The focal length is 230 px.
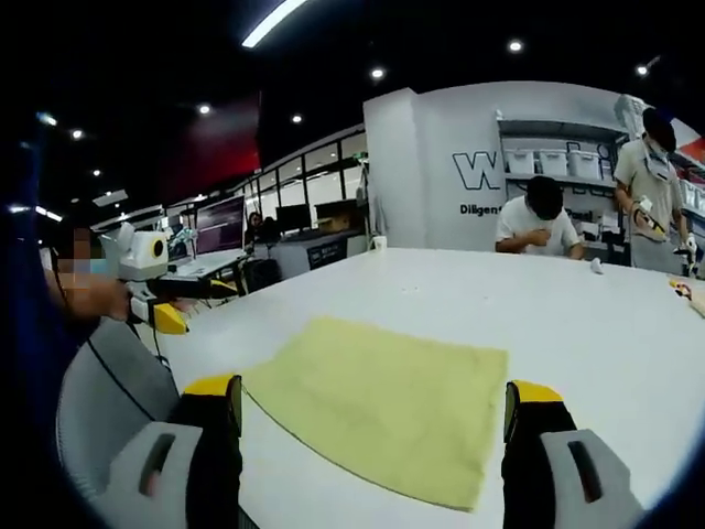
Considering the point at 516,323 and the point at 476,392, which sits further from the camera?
the point at 516,323

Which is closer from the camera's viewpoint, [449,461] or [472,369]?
[449,461]

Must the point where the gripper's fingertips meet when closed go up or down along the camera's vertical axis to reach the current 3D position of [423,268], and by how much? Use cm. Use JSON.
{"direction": "up", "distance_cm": 7.0}

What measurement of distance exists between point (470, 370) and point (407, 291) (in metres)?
0.217

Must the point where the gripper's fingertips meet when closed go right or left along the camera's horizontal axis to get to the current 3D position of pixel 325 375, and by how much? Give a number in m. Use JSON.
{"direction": "left", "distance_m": 0.052}

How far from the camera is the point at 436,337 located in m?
0.294

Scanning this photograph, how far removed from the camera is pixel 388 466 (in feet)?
0.425

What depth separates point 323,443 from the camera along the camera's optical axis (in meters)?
0.147

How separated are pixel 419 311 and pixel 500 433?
0.232 m

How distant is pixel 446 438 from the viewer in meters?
0.152

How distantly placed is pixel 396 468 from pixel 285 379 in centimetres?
13.8

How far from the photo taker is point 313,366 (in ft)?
0.763

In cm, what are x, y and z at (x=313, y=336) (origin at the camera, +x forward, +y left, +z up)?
(28.4, 6.5, -7.9)

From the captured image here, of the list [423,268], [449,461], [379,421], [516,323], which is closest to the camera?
[449,461]

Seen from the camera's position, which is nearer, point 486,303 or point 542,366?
point 542,366

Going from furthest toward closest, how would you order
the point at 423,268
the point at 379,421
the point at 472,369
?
the point at 423,268
the point at 472,369
the point at 379,421

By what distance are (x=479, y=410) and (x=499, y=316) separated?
0.707ft

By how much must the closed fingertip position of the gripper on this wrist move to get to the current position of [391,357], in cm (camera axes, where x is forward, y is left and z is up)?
(12.6, -2.0, -4.0)

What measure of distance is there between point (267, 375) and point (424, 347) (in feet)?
0.615

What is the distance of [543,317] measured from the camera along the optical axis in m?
0.337

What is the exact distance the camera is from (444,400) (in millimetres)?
193

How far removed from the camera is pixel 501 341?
28.2cm

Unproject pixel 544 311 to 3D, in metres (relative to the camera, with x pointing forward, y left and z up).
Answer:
(0.361, -0.363, -0.074)

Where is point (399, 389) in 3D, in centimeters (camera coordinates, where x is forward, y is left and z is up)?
(20.8, -3.4, -11.4)

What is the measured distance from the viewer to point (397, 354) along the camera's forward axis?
10.25 inches

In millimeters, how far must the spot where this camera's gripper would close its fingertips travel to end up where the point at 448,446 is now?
105

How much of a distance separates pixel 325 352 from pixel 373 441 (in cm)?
12.6
